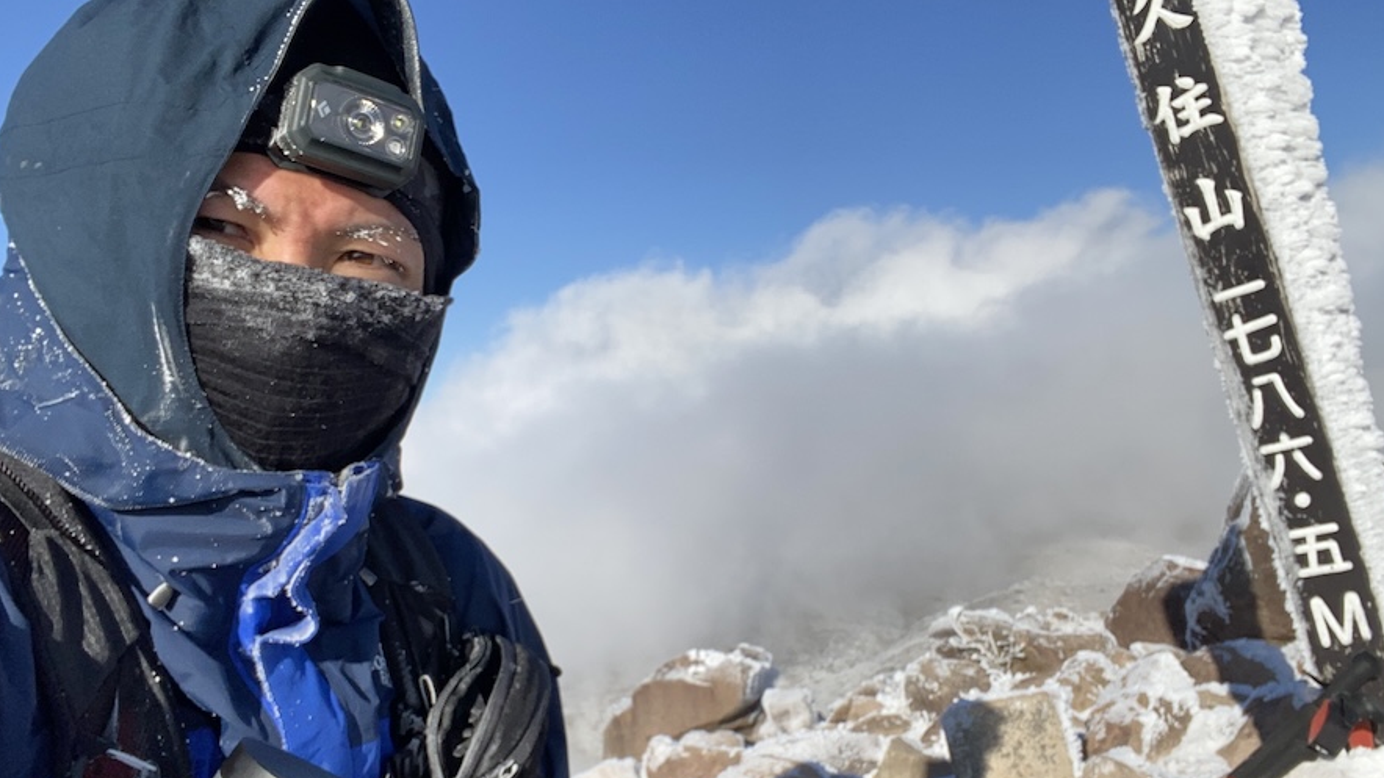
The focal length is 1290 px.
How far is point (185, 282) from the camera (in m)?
0.830
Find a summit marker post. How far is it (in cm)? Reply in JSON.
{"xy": [1283, 299], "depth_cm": 192.3}
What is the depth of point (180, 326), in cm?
82.2
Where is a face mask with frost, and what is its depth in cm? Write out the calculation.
Position in the image: (302, 356)
Opposite edges: (185, 309), (412, 395)
Apparent size = sqrt((412 - 185)**2 + (395 - 309)**2) = 243 px
Actual size ~ 16.3 cm
Distance = focal length * actual size / apparent size = 1290 * 16.3 / 243 = 86.5 cm
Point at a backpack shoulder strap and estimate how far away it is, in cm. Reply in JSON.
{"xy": [68, 641], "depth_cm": 72.9}
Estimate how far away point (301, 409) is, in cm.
87.0
